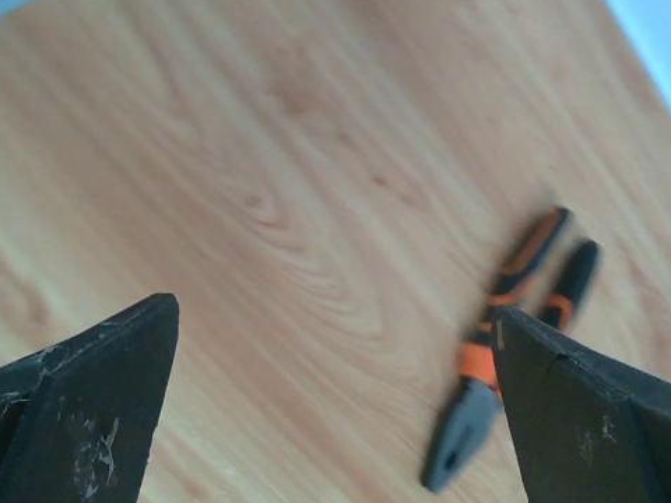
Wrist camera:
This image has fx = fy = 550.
**Question:** When you look at this photo, can you tell me which of the two, pixel (52, 322) or pixel (668, 372), is positioned farther away from the camera that took it?
a) pixel (668, 372)
b) pixel (52, 322)
**Answer:** a)

**Question:** what depth is pixel (350, 234) at
a) 12 in
b) 18 in
c) 28 in
**Answer:** a)

**Question:** How far off is pixel (164, 207) from whoever took this picture?
a) 6 in
b) 11 in
**Answer:** b)

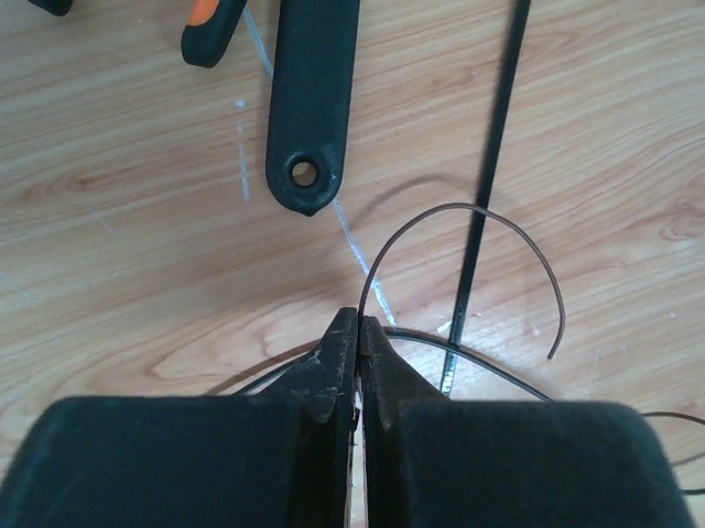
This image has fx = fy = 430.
**Question:** When you look at this photo, can you tell me which of the two, pixel (193, 152) or pixel (343, 275), is positioned farther away from the camera that took it?
a) pixel (343, 275)
b) pixel (193, 152)
**Answer:** a)

**Question:** what depth is pixel (600, 399) at
a) 8 in
b) 5 in
**Answer:** a)

**Question:** How far off is pixel (489, 343) from whoever took this picture?
a) 12 in
b) 7 in
**Answer:** b)

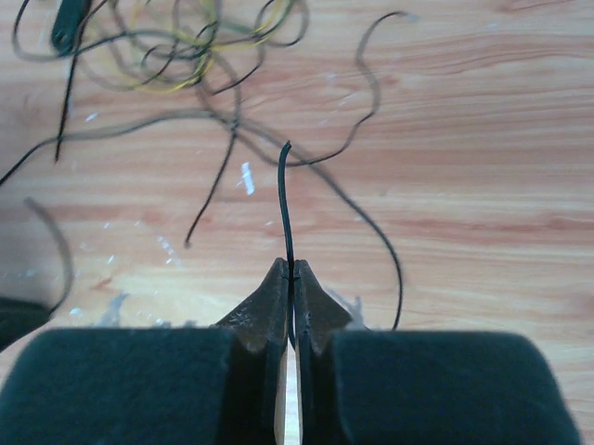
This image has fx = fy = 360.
**Question:** When you look at this photo, can you tell me which of the two, pixel (239, 161) or pixel (440, 410), is positioned farther away from the camera that took it?
a) pixel (440, 410)
b) pixel (239, 161)
**Answer:** b)

**Question:** what depth is pixel (223, 21) at
a) 12 in
b) 22 in
**Answer:** a)

**Question:** How far off is pixel (534, 195) from whoever took this picture?
a) 1 in
b) 5 in
c) 3 in
d) 10 in
**Answer:** d)

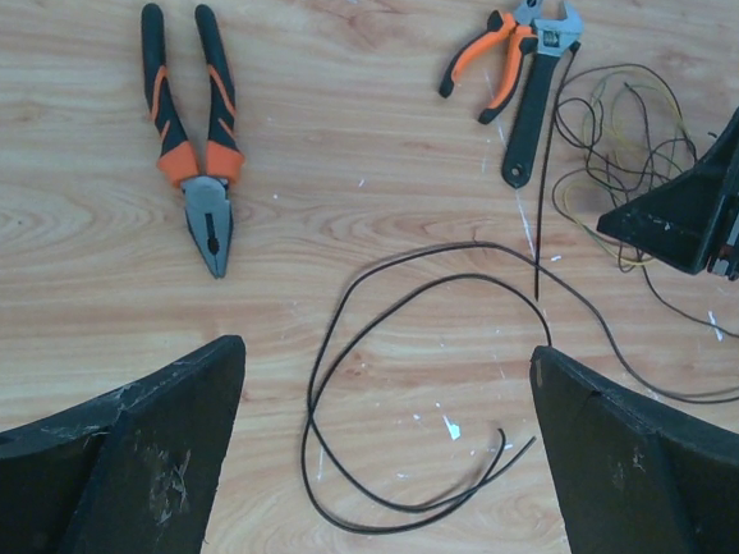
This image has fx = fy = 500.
**Question:** When you look at this photo, can you tell me which of the two, pixel (220, 155) or pixel (721, 430), is positioned farther away from the camera that took it?
a) pixel (721, 430)
b) pixel (220, 155)
**Answer:** b)

**Question:** what depth is pixel (389, 406) at
a) 5 in
b) 8 in
c) 13 in
**Answer:** c)

**Question:** How far off is pixel (446, 506) from whoever took this picture?
a) 19 in
b) 9 in
c) 26 in
d) 13 in
**Answer:** d)

